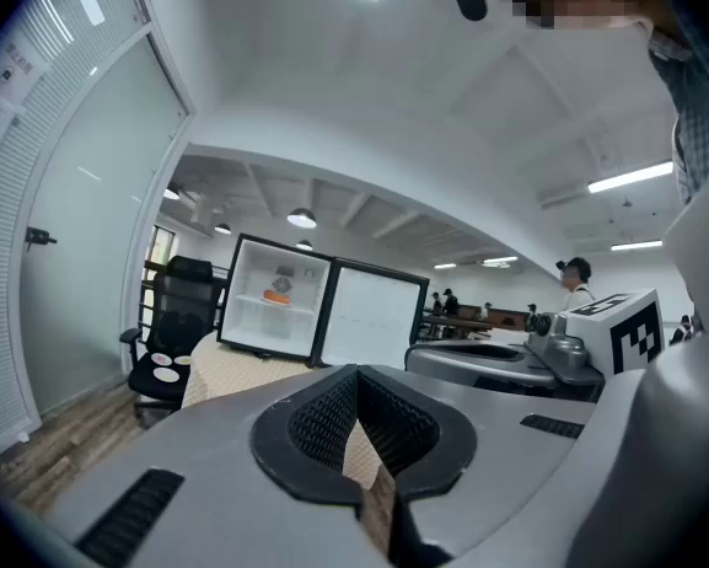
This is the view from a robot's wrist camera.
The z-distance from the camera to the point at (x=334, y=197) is 3.75 meters.
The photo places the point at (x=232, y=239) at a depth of 4.02 meters.
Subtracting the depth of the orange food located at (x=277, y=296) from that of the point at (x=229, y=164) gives 1.97 meters.
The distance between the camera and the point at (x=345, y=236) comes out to 4.62 meters.
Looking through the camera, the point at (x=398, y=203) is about 1.85 meters away.
